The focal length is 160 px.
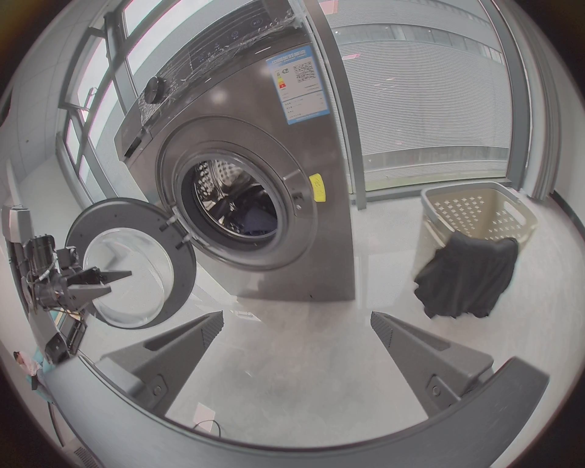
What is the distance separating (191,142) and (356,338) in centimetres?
71.9

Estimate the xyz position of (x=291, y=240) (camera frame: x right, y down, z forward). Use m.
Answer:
(-0.004, 0.018, 0.399)

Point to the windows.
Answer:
(426, 92)

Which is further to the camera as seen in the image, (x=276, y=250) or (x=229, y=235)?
(x=229, y=235)

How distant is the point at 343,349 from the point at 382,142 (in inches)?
42.73

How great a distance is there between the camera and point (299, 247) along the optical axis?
40.7cm

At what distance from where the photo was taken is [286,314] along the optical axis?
1.990 feet

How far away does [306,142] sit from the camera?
23.7 centimetres

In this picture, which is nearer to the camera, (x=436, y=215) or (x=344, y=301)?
(x=436, y=215)

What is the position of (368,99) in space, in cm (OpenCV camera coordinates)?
(42.5, -75.2, 66.6)

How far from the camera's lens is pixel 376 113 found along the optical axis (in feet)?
2.33

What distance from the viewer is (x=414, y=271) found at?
1.719ft

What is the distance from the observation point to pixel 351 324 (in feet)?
1.62

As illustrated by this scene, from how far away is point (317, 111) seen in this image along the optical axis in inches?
7.90

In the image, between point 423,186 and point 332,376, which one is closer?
point 332,376

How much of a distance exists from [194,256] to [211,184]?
0.35 m

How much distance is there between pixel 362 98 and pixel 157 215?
3.585 ft

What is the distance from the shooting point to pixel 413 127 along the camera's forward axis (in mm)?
702
